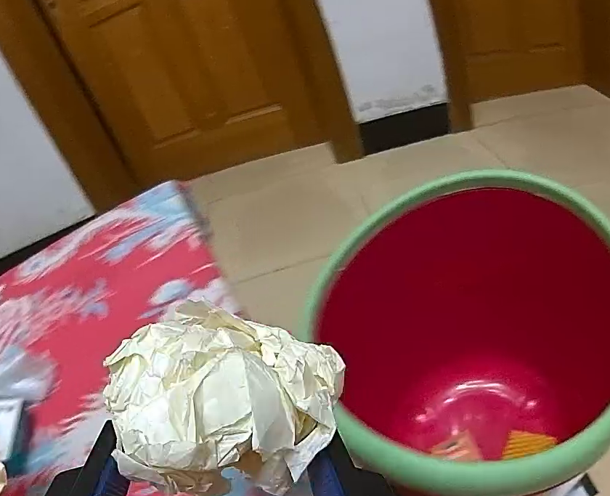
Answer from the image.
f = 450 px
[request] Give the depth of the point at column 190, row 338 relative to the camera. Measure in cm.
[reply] 10.4
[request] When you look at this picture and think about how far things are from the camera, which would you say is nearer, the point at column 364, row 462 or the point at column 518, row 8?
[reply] point at column 364, row 462
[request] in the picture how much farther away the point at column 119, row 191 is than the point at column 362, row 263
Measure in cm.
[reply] 126.0
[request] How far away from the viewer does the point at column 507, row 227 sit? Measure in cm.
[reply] 35.0
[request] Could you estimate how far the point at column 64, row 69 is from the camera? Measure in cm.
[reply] 138.3
